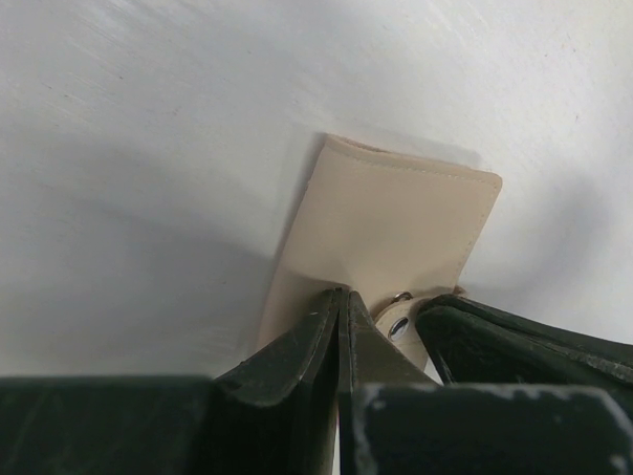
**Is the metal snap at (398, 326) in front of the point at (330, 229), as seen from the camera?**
No

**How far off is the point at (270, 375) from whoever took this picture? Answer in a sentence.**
Along the camera's viewing axis, the point at (270, 375) is 79 mm out.

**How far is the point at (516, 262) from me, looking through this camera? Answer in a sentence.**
The depth of the point at (516, 262) is 209 mm.

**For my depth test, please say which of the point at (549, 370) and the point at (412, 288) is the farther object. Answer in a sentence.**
Between the point at (549, 370) and the point at (412, 288), the more distant from the lens is the point at (412, 288).

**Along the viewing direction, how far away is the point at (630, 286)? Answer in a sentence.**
The distance from the camera to the point at (630, 286) is 293 mm.

